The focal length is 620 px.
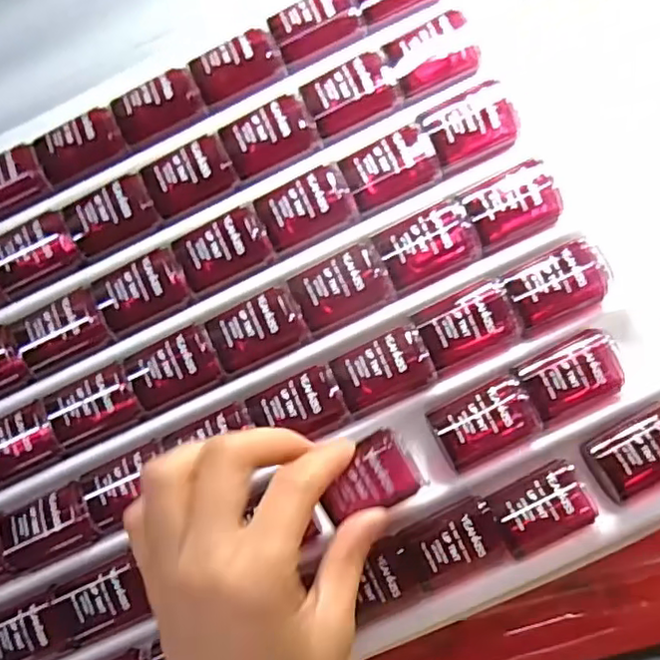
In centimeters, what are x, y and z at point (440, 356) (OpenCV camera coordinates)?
(4.9, 1.4, 27.6)

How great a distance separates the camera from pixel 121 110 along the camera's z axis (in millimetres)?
337

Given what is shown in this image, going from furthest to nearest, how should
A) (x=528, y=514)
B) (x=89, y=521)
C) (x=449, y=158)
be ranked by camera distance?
(x=449, y=158), (x=89, y=521), (x=528, y=514)

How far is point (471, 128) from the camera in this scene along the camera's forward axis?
303 mm

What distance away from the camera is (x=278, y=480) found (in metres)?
0.215

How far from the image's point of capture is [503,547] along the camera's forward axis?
0.824 ft

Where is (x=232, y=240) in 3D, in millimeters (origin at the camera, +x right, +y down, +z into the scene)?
(-44, -38, 304)

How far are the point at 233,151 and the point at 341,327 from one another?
0.327 feet

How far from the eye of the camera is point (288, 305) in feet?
0.962

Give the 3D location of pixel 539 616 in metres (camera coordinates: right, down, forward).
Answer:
(0.125, 0.171, 0.340)

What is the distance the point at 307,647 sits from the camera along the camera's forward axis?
0.198 meters

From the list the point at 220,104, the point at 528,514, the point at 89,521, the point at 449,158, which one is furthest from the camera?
the point at 220,104

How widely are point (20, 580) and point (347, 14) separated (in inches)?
12.13

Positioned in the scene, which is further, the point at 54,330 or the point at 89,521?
the point at 54,330

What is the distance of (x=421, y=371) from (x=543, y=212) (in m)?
0.091

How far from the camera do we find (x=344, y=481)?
0.804 ft

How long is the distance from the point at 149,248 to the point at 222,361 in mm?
67

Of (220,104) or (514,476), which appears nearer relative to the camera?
(514,476)

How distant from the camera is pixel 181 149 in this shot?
0.322m

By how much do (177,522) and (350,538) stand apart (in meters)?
0.066

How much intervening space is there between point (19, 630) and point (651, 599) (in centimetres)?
33.2

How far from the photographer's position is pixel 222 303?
11.93 inches

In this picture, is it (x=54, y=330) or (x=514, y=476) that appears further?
(x=54, y=330)
